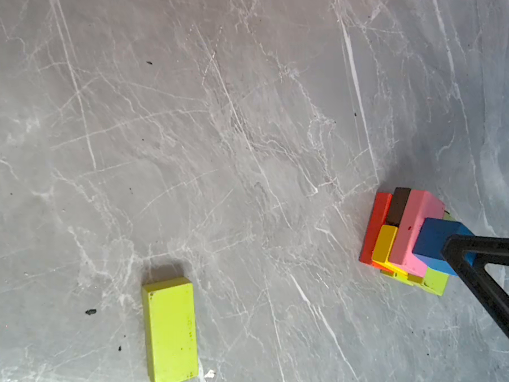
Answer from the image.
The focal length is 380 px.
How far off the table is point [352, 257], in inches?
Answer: 0.0 in
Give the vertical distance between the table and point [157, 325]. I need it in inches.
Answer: 0.6 in
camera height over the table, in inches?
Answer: 9.6 in
